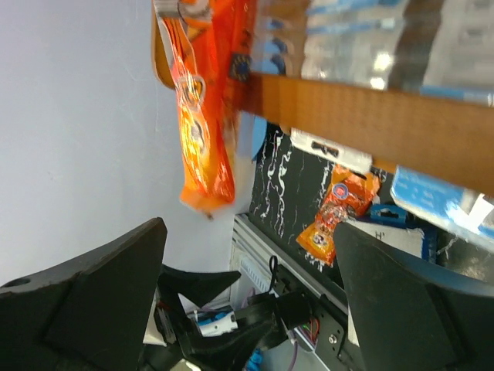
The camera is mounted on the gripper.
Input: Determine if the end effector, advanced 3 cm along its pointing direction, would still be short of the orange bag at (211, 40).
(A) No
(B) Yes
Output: (B)
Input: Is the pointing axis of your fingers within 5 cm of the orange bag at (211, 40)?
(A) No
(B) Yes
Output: (A)
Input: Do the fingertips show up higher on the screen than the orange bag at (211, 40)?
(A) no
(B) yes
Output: (A)
